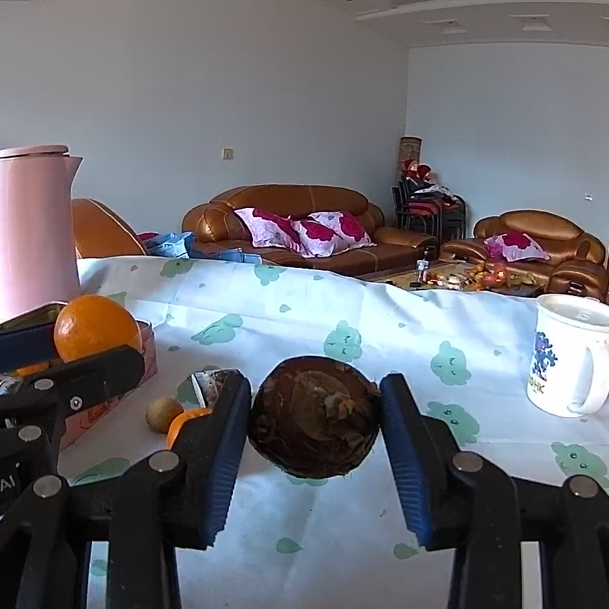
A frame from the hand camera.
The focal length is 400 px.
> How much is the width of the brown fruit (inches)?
~1.5 inches.
